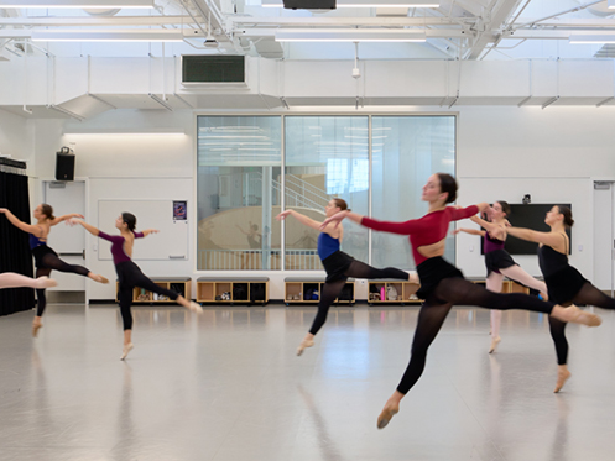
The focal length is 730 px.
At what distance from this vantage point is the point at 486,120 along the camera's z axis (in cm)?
1471

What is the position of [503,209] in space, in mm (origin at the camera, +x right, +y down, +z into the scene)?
(1904, -210, 7074)

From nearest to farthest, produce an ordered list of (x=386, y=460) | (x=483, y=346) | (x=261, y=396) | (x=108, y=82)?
(x=386, y=460) → (x=261, y=396) → (x=483, y=346) → (x=108, y=82)

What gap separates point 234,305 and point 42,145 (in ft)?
17.0

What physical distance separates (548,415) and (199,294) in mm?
10093

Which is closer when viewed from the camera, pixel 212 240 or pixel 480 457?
pixel 480 457

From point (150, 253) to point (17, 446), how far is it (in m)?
10.2

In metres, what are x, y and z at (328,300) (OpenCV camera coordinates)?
(0.22, 0.72, 7.63)

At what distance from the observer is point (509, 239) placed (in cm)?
1449

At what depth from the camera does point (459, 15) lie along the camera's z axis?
39.6 feet

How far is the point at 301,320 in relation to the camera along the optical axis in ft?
39.0

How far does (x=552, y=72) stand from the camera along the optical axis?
13.2 metres

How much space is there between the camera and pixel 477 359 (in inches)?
317

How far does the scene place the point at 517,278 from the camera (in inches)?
310

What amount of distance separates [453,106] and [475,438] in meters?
10.5

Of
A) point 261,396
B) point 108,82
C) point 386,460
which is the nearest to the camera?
point 386,460

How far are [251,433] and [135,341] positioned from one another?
4876mm

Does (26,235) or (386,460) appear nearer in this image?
(386,460)

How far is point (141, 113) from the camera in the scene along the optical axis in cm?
1491

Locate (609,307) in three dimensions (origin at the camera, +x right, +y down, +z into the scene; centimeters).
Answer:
(231, 58, 561)

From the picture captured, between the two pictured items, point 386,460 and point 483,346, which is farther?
point 483,346

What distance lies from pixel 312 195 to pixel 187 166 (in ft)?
8.64

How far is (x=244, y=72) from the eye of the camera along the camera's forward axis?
41.5 feet
